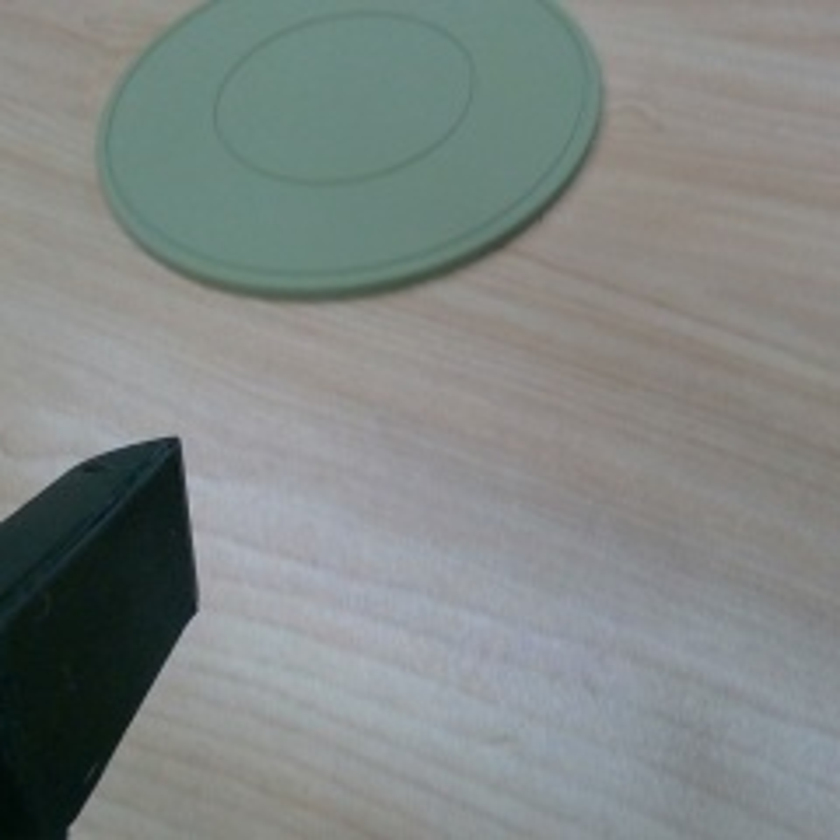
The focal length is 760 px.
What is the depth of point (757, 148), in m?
0.223
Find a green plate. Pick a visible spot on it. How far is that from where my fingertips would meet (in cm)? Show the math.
Where the fingertips would meet: pixel (520, 463), depth ≈ 11.2 cm
Green plate: pixel (344, 138), depth ≈ 23.8 cm
Ahead = object depth − fingertip depth = 23.8 − 11.2 = 12.6 cm
Right of the fingertips ≈ -4.5 cm
Down from the fingertips ≈ -9.4 cm
Distance = √(ahead² + right² + down²) = √(12.6² + (-4.5)² + (-9.4)²) = 16.4 cm
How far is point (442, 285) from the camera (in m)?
0.207
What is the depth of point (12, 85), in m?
0.267
